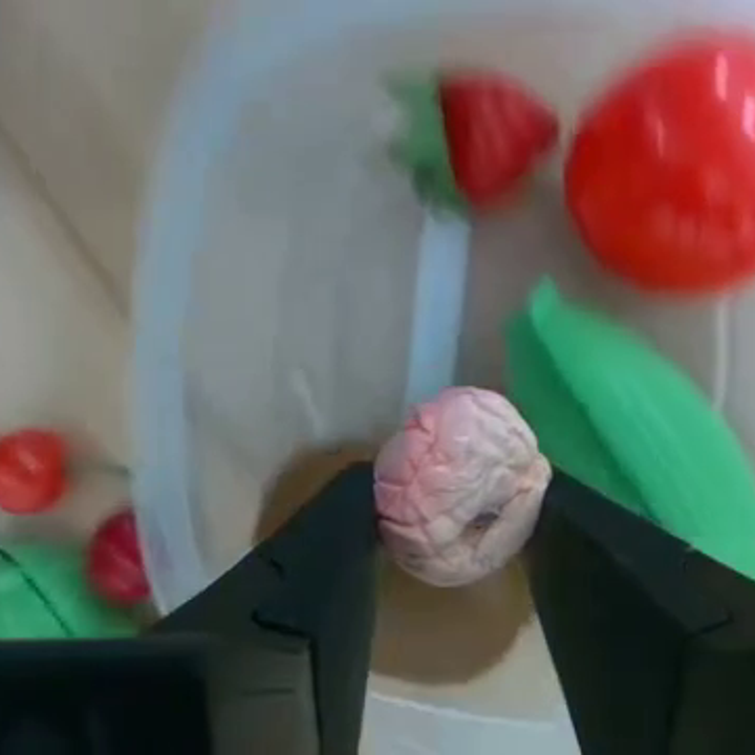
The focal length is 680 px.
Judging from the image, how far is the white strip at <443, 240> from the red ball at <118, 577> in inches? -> 5 inches
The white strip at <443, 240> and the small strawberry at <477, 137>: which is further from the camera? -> The white strip
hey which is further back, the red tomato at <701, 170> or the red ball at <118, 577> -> The red ball
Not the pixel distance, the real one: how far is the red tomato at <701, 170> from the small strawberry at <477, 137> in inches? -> 2 inches
